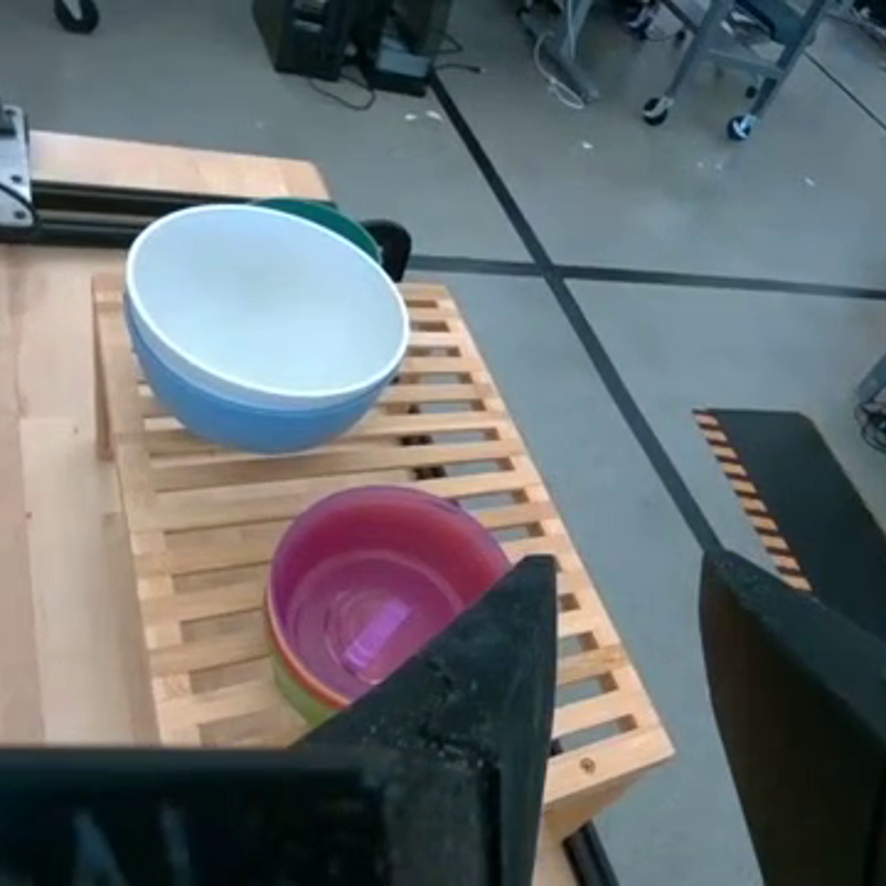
The white bowl at (267, 308) and the blue bowl at (257, 429), which one is more close to the robot fingers?

The blue bowl

